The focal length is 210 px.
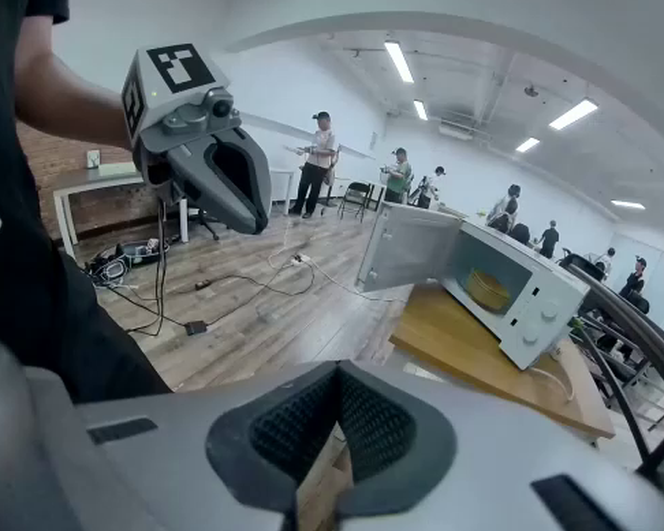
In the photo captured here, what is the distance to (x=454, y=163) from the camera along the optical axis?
15.662 feet

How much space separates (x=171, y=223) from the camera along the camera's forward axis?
2219 mm

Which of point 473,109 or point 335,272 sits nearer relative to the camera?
point 335,272

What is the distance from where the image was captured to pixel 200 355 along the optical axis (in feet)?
3.43

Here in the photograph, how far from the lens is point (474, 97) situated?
10.507ft

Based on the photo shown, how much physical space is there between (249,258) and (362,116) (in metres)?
4.65

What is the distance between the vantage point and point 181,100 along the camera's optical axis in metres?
0.13

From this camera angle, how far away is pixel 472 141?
4410 mm

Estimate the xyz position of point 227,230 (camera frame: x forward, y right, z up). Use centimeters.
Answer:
(249.9, -134.8, 45.1)

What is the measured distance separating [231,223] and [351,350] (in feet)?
4.51

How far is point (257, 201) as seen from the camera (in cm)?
17.9

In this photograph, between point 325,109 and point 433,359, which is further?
point 325,109

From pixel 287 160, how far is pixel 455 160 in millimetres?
4513

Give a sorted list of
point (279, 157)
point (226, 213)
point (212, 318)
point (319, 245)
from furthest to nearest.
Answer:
point (279, 157) → point (319, 245) → point (212, 318) → point (226, 213)

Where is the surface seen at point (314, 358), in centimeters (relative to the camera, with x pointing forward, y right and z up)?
(125.0, -11.2, -59.0)

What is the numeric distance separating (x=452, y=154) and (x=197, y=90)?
21.160 ft

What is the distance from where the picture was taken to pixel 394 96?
4427 mm

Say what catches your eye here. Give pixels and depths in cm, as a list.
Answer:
- container [489, 284]: 55.9 cm
